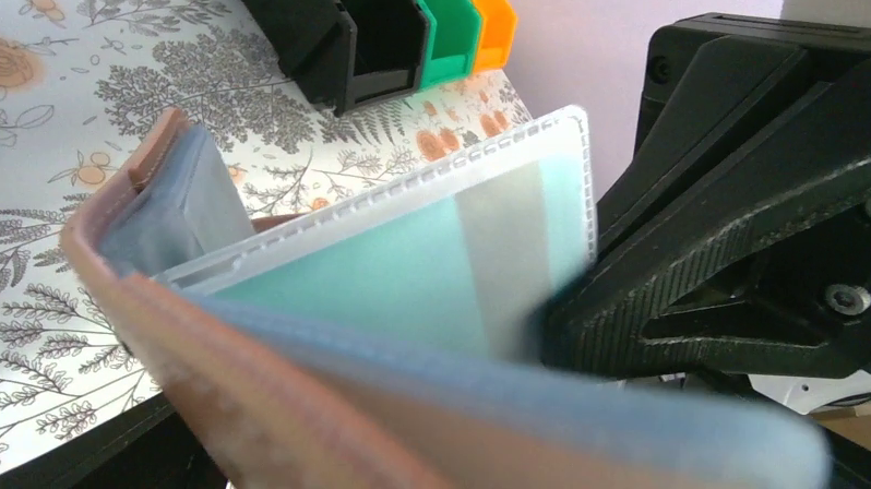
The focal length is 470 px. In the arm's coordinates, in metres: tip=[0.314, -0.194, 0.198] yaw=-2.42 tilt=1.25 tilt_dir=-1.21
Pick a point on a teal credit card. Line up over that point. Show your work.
Teal credit card: at (439, 275)
Where the gripper would land: (461, 396)
Gap right in the image ≈ -0.028 m
Gap up in the image ≈ 0.006 m
Image right, in the arm's axes = (cos(yaw), sin(yaw)) = (cos(-2.42), sin(-2.42)) = (-0.751, -0.661)
Image up, in the arm's axes = (-sin(yaw), cos(yaw)) = (0.661, -0.751)
Move = gap right · image right + gap up · image up = -0.028 · (-0.751, -0.661) + 0.006 · (0.661, -0.751) = (0.025, 0.014) m
Target = tip + move = (0.314, -0.194) + (0.025, 0.014) = (0.339, -0.180) m
Length of the move = √(0.025² + 0.014²) = 0.029 m
Lined up before the move (within 0.02 m)? 0.029 ≥ 0.02, so no
